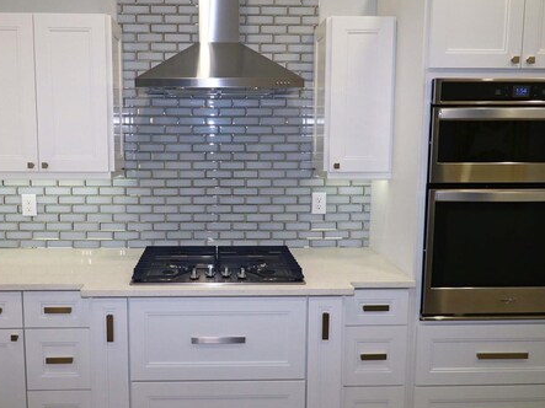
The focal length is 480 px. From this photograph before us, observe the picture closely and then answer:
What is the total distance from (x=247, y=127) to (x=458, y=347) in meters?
1.60

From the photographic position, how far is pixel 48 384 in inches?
89.2

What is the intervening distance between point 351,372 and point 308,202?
99 cm

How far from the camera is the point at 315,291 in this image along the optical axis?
2.25 meters

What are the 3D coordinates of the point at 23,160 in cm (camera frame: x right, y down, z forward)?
(-129, -23, 240)

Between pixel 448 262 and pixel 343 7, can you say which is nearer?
pixel 448 262

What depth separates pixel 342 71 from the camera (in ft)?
8.20

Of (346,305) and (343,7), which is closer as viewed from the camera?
(346,305)

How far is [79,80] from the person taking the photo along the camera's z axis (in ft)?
7.77

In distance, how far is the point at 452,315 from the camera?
2381mm

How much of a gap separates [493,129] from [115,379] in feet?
6.82

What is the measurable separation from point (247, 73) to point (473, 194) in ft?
3.86

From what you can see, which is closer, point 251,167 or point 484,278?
point 484,278

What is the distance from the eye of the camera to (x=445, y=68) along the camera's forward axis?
86.4 inches

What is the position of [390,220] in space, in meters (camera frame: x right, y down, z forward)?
(0.63, 0.09, 2.64)

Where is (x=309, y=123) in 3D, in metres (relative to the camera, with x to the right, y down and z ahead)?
(0.21, -0.48, 2.83)

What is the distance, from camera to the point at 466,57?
219cm

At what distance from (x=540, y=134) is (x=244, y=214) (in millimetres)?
1571

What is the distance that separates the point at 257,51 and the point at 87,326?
1.76 metres

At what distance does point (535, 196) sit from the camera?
7.46ft

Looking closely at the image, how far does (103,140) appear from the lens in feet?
7.96
